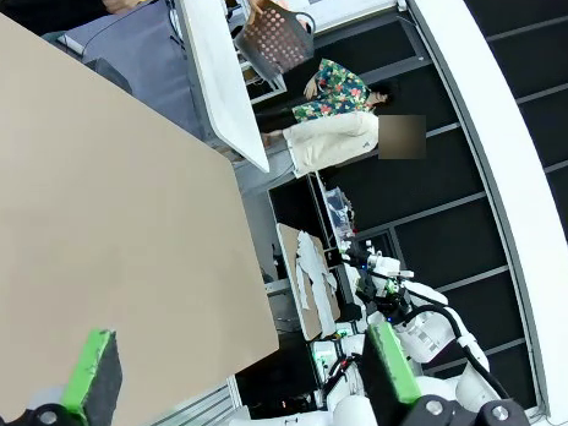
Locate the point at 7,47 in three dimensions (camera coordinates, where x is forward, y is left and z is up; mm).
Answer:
(503, 378, 233)

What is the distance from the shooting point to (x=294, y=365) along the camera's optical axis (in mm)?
2039

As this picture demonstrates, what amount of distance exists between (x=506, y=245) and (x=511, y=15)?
8.293 feet

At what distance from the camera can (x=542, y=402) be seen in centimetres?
390.3

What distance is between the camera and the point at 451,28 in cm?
440.1

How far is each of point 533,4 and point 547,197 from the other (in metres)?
2.190

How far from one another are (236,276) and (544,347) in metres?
4.095

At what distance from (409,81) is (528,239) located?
2136 mm

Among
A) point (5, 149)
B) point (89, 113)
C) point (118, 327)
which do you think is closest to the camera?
point (5, 149)

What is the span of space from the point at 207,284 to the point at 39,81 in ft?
1.754

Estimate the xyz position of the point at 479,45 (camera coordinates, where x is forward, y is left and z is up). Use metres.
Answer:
(4.297, -2.152, 1.797)

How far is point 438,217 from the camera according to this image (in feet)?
14.944

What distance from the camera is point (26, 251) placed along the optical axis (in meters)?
0.457

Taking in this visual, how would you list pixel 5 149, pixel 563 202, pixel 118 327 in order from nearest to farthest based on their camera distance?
pixel 5 149 → pixel 118 327 → pixel 563 202

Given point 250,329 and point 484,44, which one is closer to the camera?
point 250,329

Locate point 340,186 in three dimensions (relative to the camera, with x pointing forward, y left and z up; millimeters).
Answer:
(4924, -637, 292)

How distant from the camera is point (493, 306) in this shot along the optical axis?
4274mm

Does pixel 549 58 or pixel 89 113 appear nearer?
pixel 89 113

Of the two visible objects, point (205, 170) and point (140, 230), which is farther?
point (205, 170)

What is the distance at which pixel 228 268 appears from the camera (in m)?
1.059

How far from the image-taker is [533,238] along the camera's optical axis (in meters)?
4.012

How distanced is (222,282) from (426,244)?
3.947 metres

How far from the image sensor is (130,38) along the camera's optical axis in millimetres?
2605
